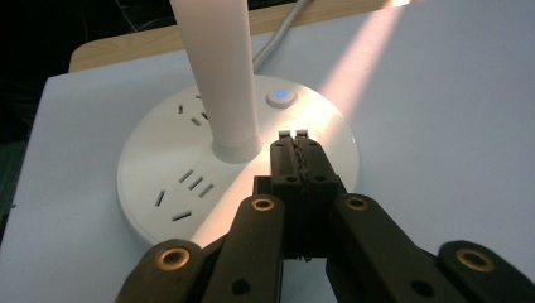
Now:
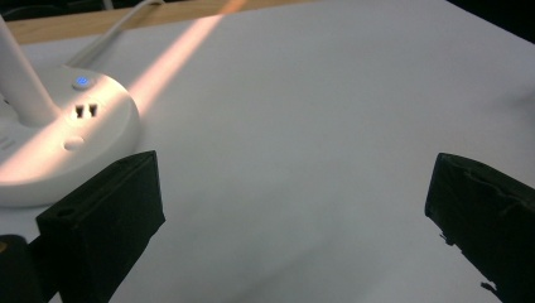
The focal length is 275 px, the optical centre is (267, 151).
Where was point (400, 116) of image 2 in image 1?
out of view
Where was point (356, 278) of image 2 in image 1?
out of view
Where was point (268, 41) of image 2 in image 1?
[481, 36]
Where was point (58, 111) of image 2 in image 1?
[261, 140]
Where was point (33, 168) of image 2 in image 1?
hidden
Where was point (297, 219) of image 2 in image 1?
out of view
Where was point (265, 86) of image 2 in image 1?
[509, 103]
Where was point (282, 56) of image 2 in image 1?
[514, 56]
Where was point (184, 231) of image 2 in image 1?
out of view
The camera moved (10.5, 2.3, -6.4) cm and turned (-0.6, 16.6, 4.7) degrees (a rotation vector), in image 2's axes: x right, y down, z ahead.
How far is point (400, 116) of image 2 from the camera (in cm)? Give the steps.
Same point in image 1: out of view, so can't triangulate
Depth by eye ≈ 28.7 cm
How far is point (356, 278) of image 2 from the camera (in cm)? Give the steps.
Same point in image 1: out of view, so can't triangulate
Depth by eye ≈ 17.5 cm
